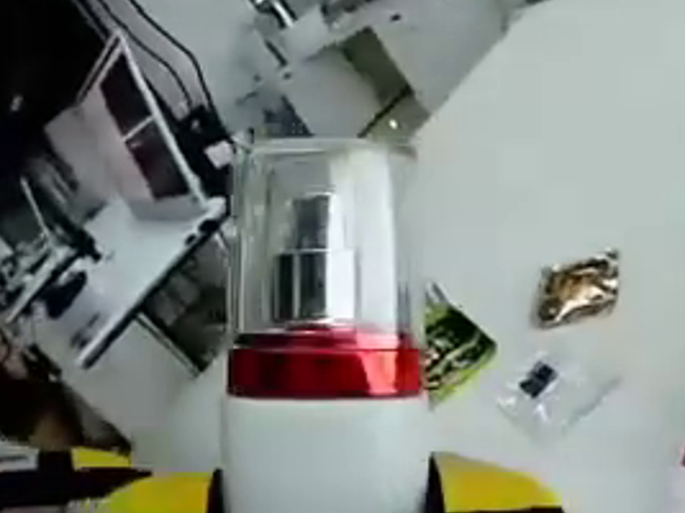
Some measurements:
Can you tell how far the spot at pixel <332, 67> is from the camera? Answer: 377.6 cm.
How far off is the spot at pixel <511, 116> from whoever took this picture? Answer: 67.2 cm.
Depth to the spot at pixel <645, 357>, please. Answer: 28.0 cm.
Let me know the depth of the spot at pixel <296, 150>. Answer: 10.1 cm.
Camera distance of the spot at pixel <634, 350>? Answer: 29.0 cm.
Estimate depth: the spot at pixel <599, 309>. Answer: 33.5 cm.
